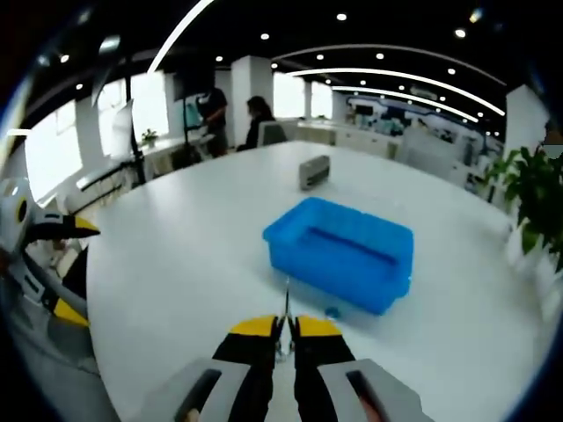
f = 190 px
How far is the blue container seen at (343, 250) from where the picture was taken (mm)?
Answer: 259mm
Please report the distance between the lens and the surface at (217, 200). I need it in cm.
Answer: 40.4cm
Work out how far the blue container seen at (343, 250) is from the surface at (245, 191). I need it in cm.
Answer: 28.2cm
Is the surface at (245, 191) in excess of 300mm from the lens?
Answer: yes
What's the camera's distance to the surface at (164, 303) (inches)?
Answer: 7.0in
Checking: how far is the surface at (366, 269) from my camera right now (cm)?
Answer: 22.8cm
